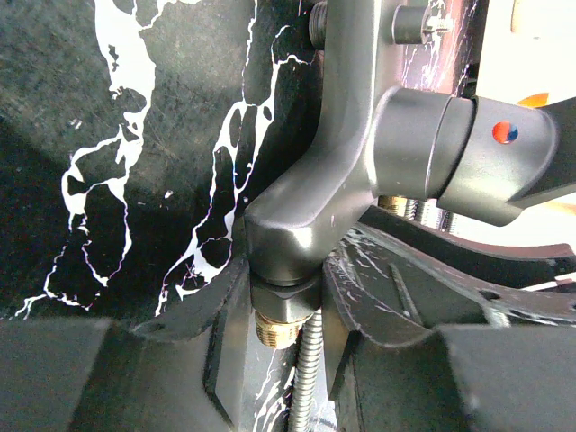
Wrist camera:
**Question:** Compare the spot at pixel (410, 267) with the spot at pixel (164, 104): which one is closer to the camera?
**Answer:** spot at pixel (164, 104)

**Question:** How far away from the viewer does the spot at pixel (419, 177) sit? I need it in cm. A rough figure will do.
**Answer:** 15

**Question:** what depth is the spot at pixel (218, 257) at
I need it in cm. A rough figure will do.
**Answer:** 14

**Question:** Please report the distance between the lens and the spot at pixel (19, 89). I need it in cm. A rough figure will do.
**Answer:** 8

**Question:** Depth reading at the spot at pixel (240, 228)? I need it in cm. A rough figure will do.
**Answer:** 15

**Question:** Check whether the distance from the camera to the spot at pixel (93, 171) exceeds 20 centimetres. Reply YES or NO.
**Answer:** NO

